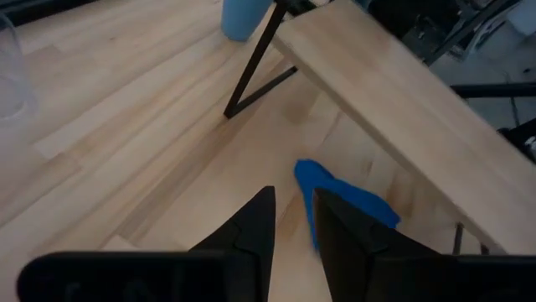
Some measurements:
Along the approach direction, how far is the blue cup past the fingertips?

roughly 37.0 cm

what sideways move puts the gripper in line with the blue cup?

left: 5.0 cm

